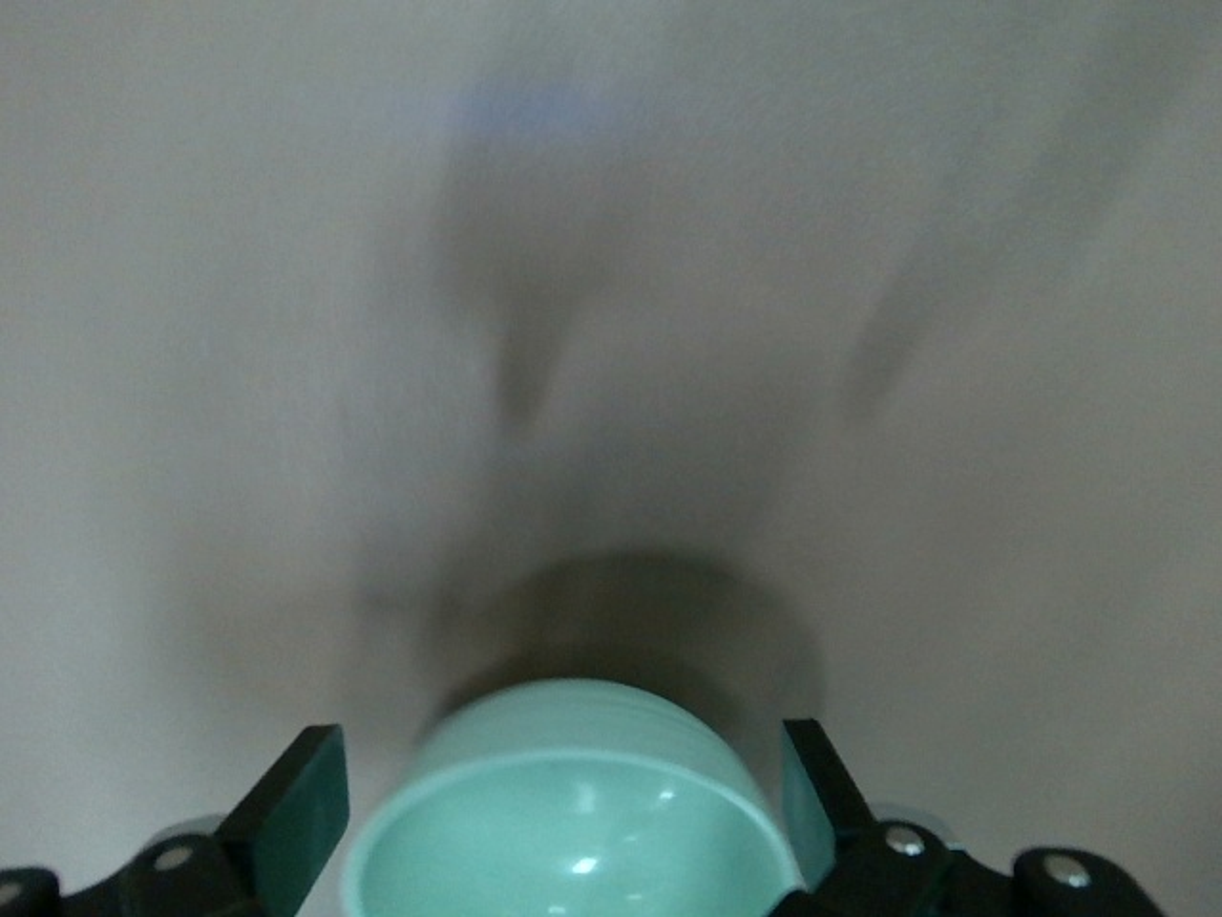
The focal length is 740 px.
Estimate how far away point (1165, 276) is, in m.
0.189
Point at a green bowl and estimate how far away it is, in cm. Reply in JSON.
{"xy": [527, 841], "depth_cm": 23.8}
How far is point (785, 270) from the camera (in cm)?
18.6
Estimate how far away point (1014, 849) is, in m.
0.283
